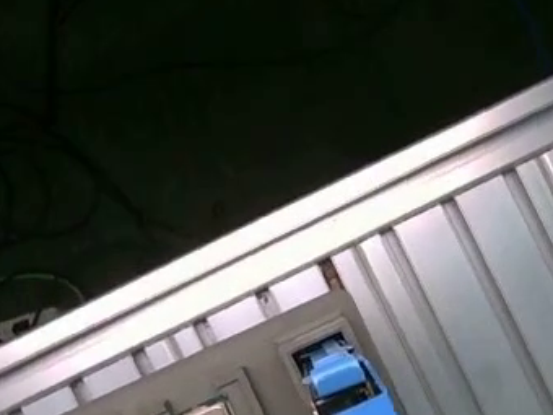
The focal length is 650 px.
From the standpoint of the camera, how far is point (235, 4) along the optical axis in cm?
125.2

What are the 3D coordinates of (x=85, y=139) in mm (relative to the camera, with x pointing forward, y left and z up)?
(1242, 359, 127)

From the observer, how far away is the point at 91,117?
1246 mm

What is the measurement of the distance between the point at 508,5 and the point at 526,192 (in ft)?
3.218

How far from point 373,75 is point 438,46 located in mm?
135

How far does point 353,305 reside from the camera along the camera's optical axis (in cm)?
36.4

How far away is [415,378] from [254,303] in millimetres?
102

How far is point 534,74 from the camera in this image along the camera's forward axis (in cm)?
121.1

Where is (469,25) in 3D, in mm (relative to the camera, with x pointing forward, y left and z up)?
(1228, -364, 342)

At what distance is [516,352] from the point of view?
1.185 ft

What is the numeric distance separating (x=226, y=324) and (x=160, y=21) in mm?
999

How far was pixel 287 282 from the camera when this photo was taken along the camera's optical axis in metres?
0.371

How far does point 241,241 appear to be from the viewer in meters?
0.374

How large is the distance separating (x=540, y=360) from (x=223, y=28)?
1017 millimetres

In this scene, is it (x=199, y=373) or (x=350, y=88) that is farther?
(x=350, y=88)

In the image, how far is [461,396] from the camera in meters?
0.359

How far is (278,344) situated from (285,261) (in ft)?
0.158

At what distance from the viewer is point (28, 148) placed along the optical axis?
4.100 ft

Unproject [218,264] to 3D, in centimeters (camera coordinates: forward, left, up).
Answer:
(37.3, 3.3, -3.3)

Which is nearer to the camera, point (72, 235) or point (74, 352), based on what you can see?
point (74, 352)
